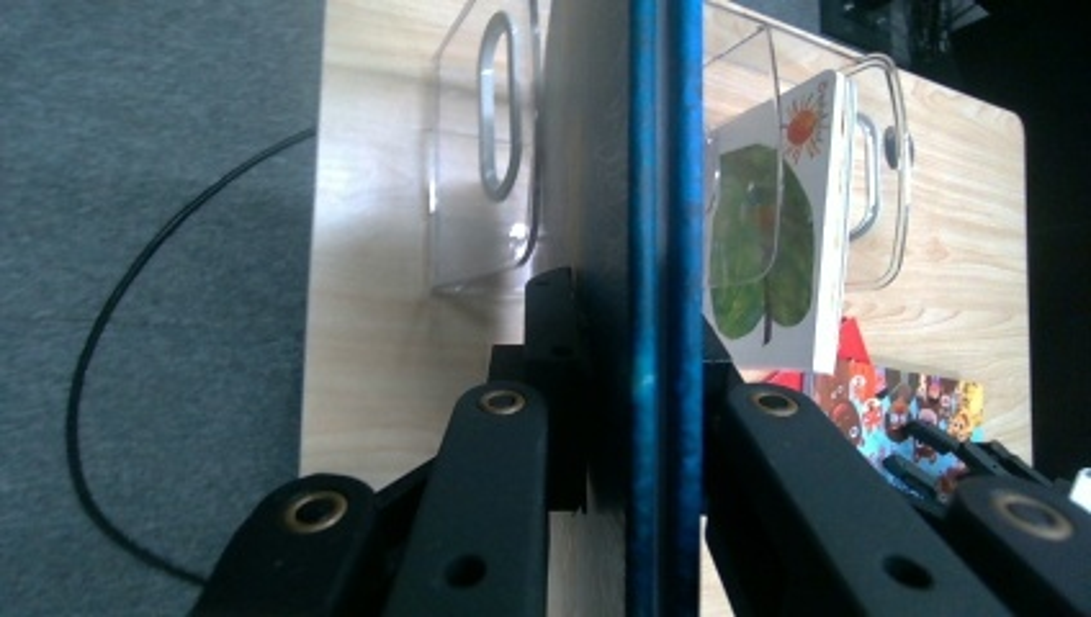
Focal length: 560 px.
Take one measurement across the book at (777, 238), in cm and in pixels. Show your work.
True size ~ 17.0 cm
Opposite edges: (773, 369), (783, 95)
Size in the image = sqrt((783 - 773)**2 + (369 - 95)**2) = 274 px
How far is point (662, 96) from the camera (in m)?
0.066
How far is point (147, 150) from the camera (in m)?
0.809
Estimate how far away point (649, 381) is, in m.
0.067
